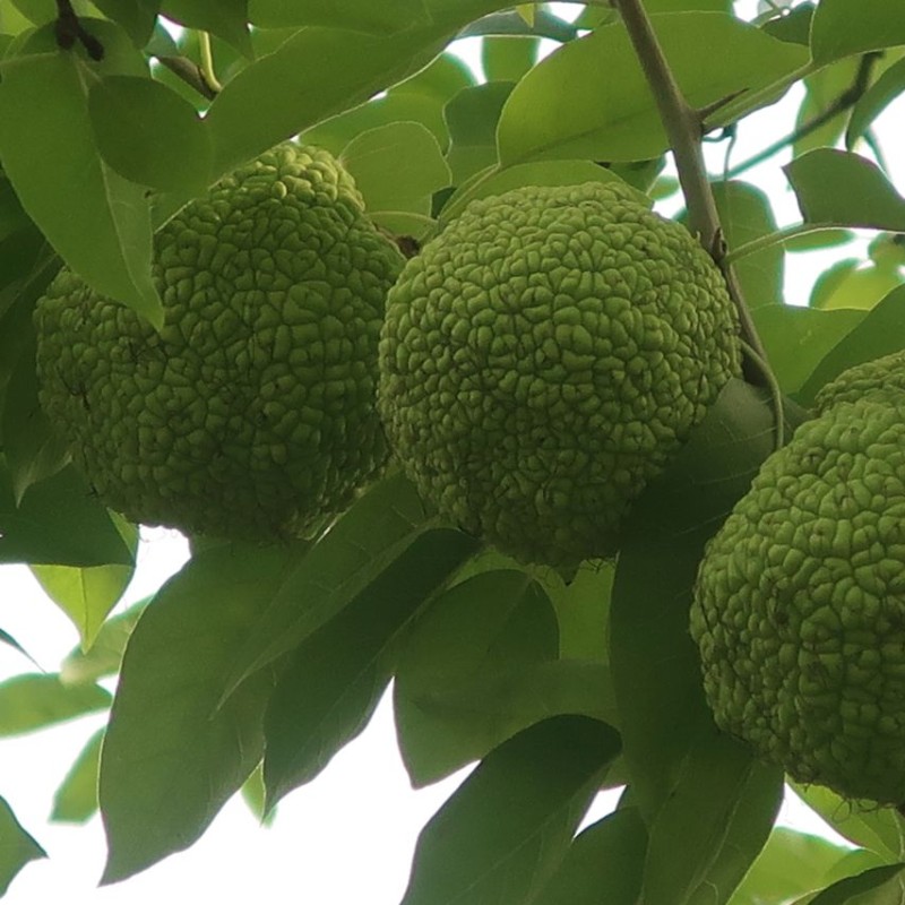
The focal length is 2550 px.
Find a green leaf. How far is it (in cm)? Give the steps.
Location: (670, 587)
Edge pixels: (640, 808), (734, 380)
Size in the image = sqrt((734 - 640)^2 + (808 - 380)^2) = 438 px
Physical size: about 11.6 cm
Distance = focal length * physical size / size in the image = 2550 * 11.6 / 438 = 67.5 cm
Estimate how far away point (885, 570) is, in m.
0.60
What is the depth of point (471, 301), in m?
0.66
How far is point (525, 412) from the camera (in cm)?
65.1
